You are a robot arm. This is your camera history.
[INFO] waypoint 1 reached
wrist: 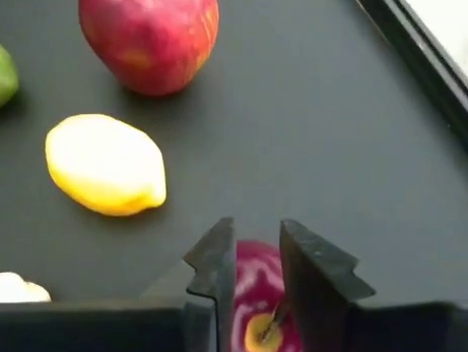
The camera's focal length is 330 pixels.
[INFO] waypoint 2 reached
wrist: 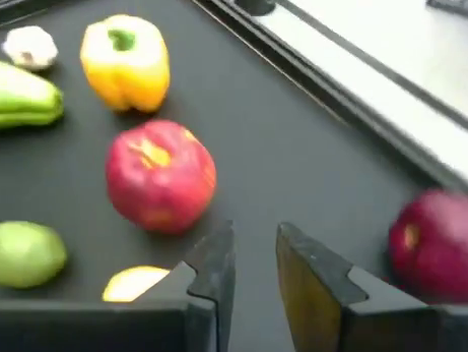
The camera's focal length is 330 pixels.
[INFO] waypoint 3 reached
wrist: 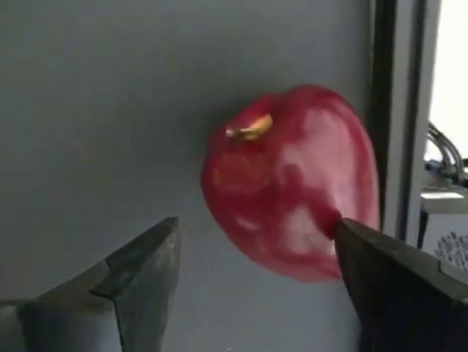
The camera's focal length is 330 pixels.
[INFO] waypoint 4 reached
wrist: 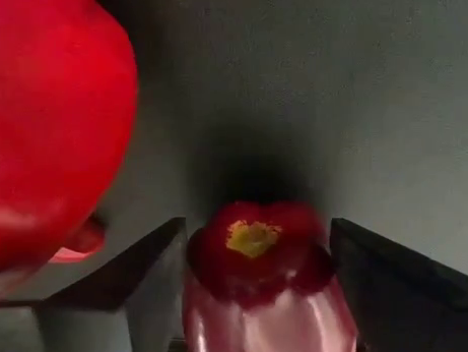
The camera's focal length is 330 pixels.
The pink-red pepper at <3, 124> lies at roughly 2.0 in from the camera.
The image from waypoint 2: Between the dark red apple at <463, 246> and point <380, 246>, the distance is 2.5 in.
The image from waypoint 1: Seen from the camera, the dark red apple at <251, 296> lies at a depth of 4.5 in.
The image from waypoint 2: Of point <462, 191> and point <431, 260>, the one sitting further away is point <462, 191>.
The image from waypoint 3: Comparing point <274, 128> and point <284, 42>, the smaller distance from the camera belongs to point <274, 128>.
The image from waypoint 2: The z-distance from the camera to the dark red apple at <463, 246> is 8.0 in.
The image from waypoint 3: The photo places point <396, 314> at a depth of 2.9 in.
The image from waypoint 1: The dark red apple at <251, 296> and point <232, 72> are 6.9 in apart.
